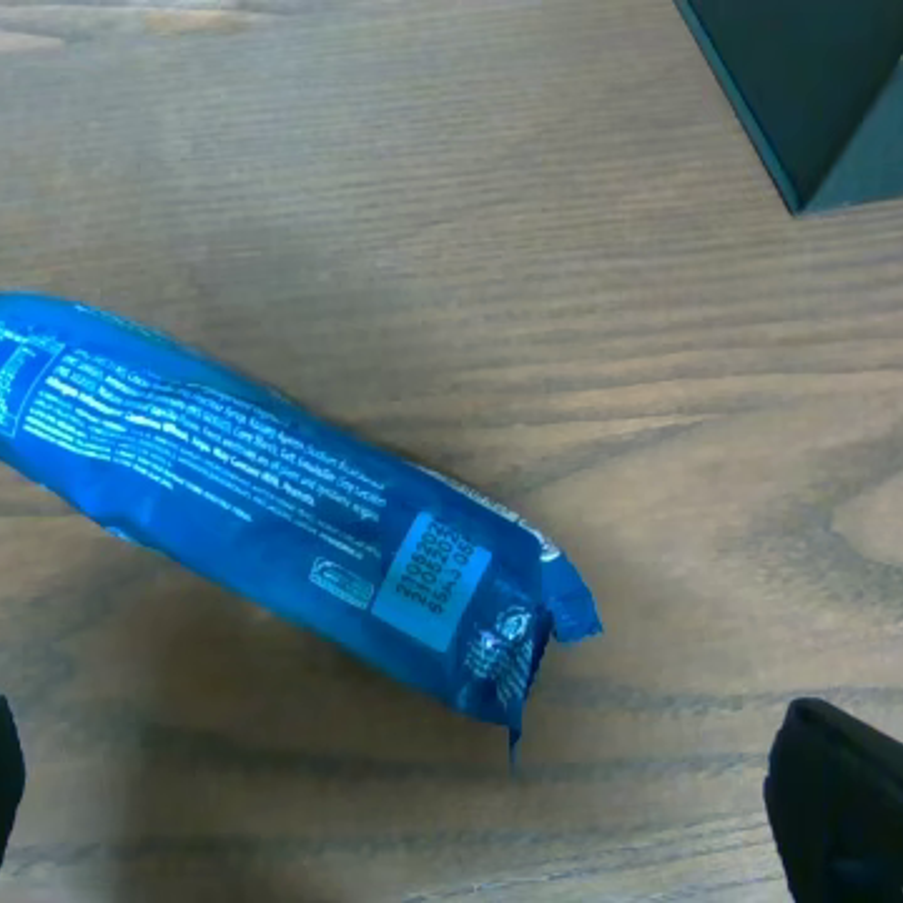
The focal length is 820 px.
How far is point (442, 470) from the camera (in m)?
0.215
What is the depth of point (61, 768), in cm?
18.5
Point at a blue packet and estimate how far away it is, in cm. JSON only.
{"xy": [367, 548], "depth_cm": 16.6}
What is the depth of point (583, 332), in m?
0.233
